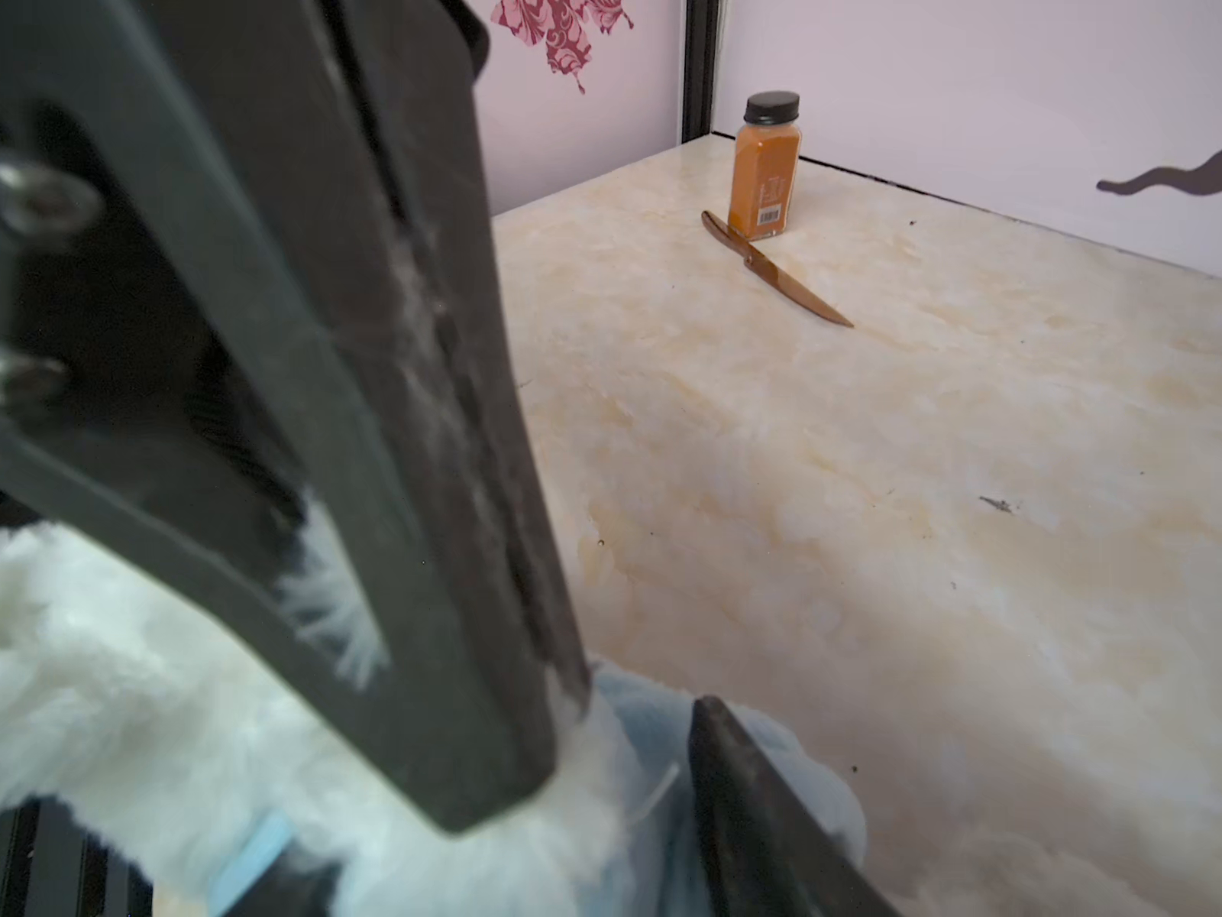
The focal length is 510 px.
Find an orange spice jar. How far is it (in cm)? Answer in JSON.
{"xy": [766, 147], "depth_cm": 43.4}
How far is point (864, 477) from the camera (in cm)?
29.0
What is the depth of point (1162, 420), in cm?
29.0
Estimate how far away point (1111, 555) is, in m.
0.242
